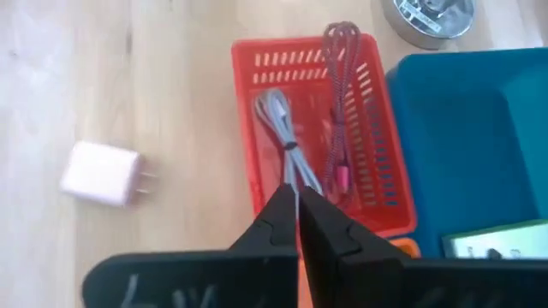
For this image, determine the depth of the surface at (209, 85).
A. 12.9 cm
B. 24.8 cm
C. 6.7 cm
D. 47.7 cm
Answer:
B.
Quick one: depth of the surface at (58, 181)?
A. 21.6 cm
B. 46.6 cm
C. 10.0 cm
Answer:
A.
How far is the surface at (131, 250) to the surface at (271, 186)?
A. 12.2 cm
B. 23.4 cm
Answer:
A.
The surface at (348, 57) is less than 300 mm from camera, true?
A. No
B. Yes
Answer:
B.
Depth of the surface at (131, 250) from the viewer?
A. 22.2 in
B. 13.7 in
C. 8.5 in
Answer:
C.
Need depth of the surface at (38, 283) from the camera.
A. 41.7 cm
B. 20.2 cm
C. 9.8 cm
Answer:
B.
